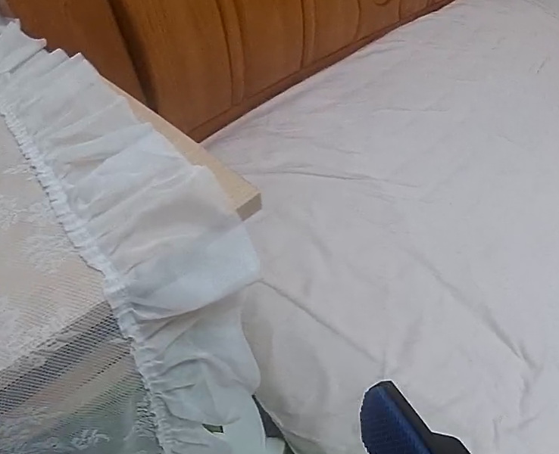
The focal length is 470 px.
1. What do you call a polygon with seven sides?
A heptagon
2. How far off is the pink sheet at column 509, row 244 from the spot at pixel column 117, row 288? A rough figure will do.
0.63 meters
3. Identify the one closer to the camera: the spot at pixel column 117, row 288 or the spot at pixel column 266, row 191.
the spot at pixel column 117, row 288
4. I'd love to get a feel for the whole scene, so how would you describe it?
A pale, lightly creased sheet covers most of the right side, meeting a panel of carved, reddish-brown wood at the top. On the left, a sheer lace cover with a gathered white frill hangs over the edge of something with a light wooden corner. A dark blue and black object pokes in at the bottom.
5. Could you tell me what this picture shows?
It shows a pale, slightly wrinkled sheet beside carved brown wood, with a white ruffled lace cover over a light wooden edge on the left.
6. Estimate depth: the spot at pixel column 196, row 4. A rough figure will do.
0.65 meters
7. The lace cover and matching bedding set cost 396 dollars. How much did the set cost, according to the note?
The set cost 396 dollars.
8. Which of the pink sheet at column 509, row 244 or the spot at pixel column 194, row 436 is the shorter distance from the camera?
the spot at pixel column 194, row 436
